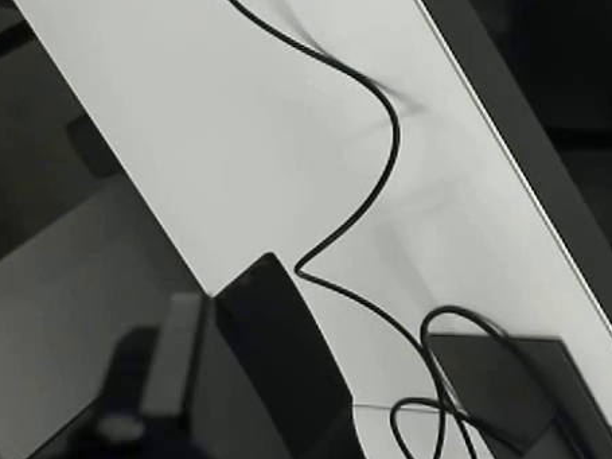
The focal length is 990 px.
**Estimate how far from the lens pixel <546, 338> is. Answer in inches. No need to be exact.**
I'd estimate 35 in.

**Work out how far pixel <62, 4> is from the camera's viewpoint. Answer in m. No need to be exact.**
Roughly 1.20 m.

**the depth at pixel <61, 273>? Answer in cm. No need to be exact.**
Depth: 166 cm.

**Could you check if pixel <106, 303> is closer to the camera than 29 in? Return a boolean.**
false

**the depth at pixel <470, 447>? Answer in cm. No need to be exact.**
Somewhere near 110 cm.

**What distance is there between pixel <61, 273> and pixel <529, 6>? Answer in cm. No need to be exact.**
Close to 90 cm.

